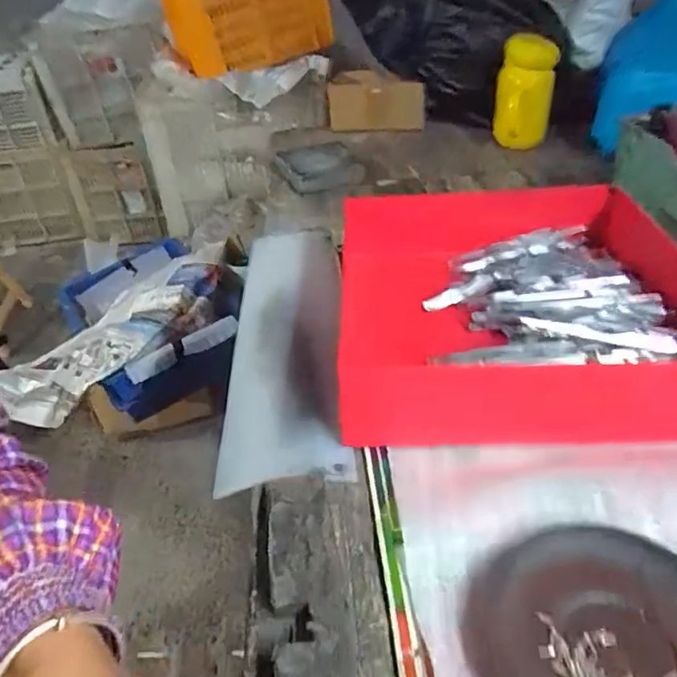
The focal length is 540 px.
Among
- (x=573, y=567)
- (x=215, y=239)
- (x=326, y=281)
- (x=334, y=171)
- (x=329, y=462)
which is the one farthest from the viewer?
(x=215, y=239)

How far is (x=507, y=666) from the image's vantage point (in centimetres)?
25.0

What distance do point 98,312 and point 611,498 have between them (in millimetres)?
1155

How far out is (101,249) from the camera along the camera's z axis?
1.883m

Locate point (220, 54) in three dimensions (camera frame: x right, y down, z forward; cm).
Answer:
(-29.8, -71.4, 136.6)

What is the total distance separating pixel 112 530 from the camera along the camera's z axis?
0.274 metres

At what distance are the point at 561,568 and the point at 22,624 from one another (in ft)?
0.809

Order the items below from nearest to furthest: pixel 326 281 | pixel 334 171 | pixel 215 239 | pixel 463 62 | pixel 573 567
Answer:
pixel 573 567, pixel 326 281, pixel 334 171, pixel 463 62, pixel 215 239

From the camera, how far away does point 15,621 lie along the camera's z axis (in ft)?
0.682

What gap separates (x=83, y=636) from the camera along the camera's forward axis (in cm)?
20.7

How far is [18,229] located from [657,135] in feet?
6.339

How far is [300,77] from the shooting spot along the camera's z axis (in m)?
1.217

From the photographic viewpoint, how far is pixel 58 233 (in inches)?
74.18

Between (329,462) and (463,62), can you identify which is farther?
(463,62)

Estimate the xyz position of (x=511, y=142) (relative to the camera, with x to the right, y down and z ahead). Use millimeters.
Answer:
(255, -290, 802)

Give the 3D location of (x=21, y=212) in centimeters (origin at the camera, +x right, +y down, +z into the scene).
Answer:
(-108.7, -43.0, 185.9)

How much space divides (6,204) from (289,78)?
3.937 feet

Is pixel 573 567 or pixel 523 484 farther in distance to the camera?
pixel 523 484

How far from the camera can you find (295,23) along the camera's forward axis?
1287 mm

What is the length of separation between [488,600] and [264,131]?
119.3 cm

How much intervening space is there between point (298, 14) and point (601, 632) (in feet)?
4.549

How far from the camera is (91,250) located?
1887mm

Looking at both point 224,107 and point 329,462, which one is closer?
point 329,462
